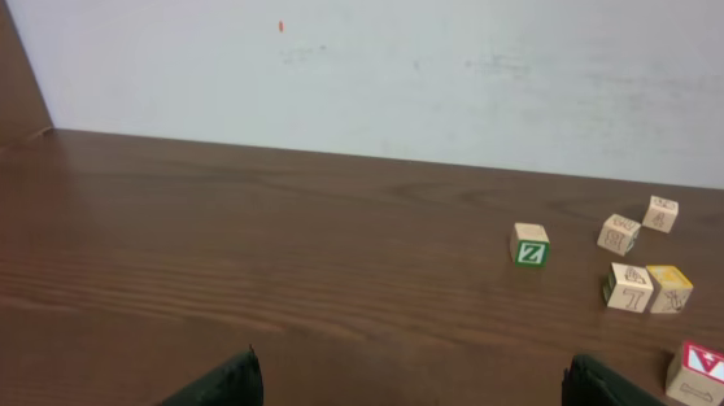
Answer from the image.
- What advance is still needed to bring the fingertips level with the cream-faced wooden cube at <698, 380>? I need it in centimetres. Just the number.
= 13.4
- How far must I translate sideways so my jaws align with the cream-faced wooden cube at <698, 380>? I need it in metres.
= 0.190 right
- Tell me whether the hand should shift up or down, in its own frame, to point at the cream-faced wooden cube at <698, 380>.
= down
